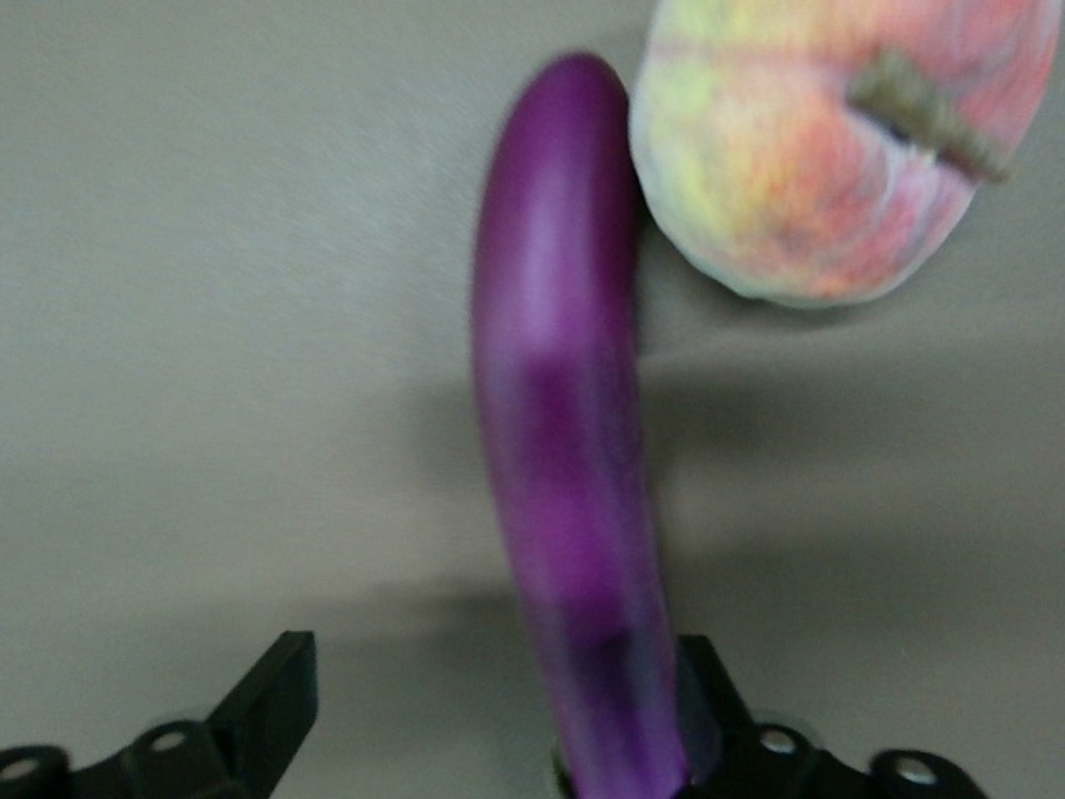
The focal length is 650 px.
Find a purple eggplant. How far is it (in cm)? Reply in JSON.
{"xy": [556, 237], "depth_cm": 14.5}
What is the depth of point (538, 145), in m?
0.144
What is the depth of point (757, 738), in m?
0.107
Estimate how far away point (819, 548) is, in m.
0.184
